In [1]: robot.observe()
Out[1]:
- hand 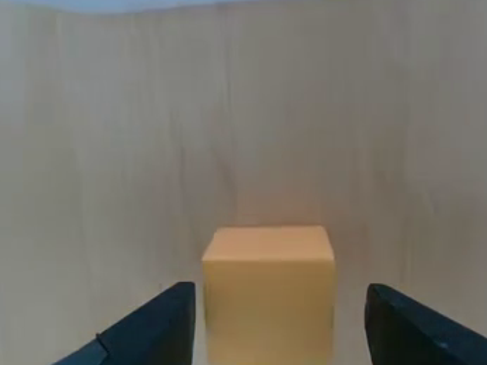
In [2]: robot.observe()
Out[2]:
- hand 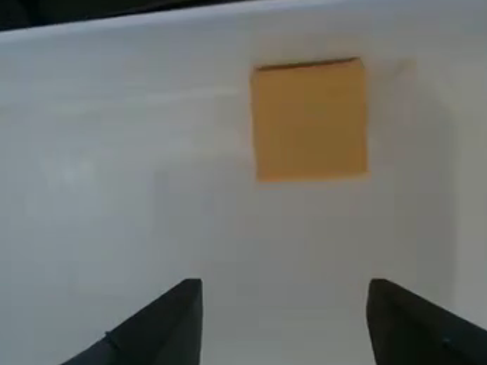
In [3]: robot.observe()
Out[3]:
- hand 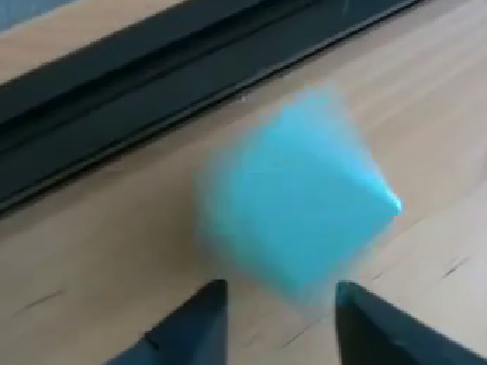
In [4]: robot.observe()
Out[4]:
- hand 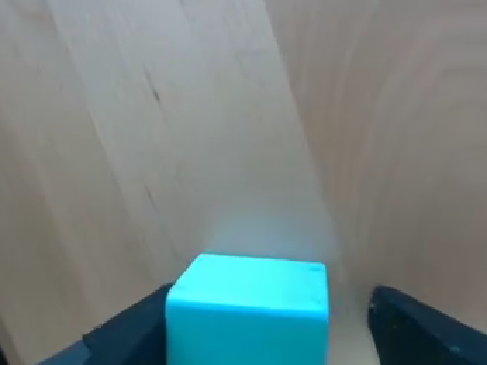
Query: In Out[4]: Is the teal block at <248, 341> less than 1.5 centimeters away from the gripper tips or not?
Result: no
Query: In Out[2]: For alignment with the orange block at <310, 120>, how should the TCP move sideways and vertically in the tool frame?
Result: 1 centimeter to the right, 4 centimeters up
